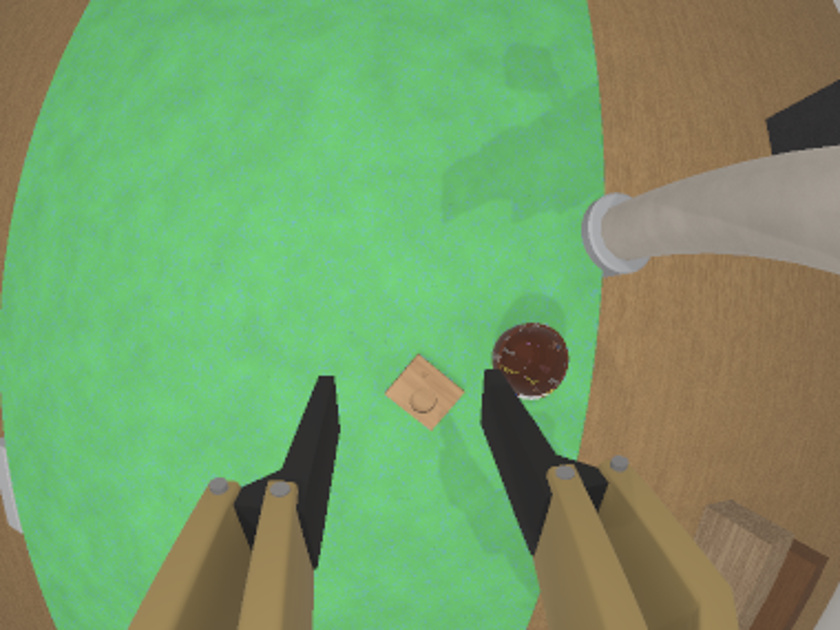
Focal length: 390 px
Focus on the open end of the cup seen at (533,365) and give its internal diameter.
2.5 inches
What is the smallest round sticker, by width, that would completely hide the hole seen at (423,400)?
1.0 inches
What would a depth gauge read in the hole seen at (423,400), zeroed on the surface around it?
0.3 inches
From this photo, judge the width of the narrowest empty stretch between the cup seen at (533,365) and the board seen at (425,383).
1.4 inches
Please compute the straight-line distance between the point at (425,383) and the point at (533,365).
4.4 inches
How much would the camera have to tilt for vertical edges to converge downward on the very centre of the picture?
3°
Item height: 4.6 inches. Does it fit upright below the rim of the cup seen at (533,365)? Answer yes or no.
no
